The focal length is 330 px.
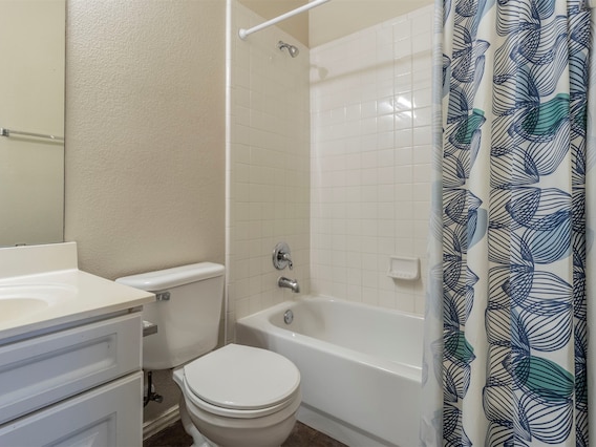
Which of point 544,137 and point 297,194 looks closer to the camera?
point 544,137

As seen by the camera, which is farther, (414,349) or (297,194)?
(297,194)

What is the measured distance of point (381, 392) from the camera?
1291 mm

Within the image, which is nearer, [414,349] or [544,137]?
[544,137]

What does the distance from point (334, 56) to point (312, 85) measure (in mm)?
224

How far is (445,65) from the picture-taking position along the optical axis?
3.66ft

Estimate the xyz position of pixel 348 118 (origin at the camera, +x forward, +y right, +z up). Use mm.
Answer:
(2094, 315, 657)

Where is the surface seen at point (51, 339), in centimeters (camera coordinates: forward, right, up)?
(68, -52, -25)

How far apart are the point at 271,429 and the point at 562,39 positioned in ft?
4.45

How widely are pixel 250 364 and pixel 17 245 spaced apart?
87 centimetres

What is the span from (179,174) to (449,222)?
3.69 ft

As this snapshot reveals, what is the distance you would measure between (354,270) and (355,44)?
1402 millimetres

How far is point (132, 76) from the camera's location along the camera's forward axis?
131 centimetres

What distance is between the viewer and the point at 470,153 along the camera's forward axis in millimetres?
1022

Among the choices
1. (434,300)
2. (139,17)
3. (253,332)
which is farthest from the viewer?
(253,332)

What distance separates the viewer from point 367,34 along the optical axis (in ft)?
6.69

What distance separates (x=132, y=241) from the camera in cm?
133

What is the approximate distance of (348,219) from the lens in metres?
2.11

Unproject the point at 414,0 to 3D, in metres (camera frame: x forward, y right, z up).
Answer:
(1.87, 0.64, 1.23)

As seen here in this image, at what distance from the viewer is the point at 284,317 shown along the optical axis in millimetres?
1916

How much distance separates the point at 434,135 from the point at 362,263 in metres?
1.11

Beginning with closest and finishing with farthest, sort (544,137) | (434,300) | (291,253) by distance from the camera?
(544,137), (434,300), (291,253)

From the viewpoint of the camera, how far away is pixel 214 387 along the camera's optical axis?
1069mm
